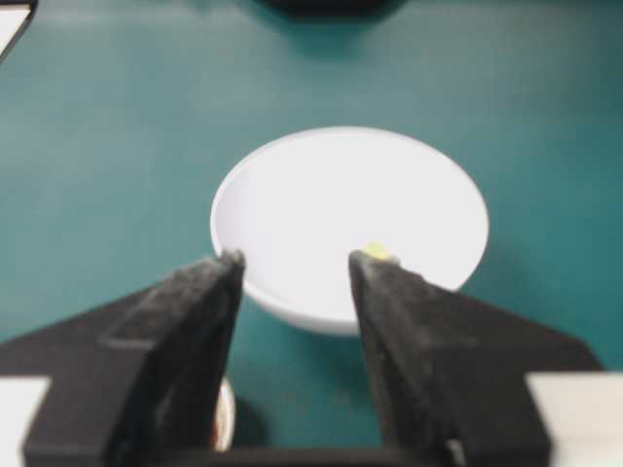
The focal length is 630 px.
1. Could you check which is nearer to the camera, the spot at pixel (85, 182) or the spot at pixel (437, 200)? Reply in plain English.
From the camera's viewpoint, the closer of the spot at pixel (85, 182) and the spot at pixel (437, 200) is the spot at pixel (437, 200).
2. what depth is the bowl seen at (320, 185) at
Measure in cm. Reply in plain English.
The z-distance from the camera to the bowl seen at (320, 185) is 42.2 cm.
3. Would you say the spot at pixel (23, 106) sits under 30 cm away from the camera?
No
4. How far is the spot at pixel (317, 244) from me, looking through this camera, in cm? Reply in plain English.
The distance from the camera to the spot at pixel (317, 244) is 41.4 cm.
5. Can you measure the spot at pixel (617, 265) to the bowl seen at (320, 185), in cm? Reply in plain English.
The bowl seen at (320, 185) lies at a distance from the spot at pixel (617, 265) of about 20.3 cm.
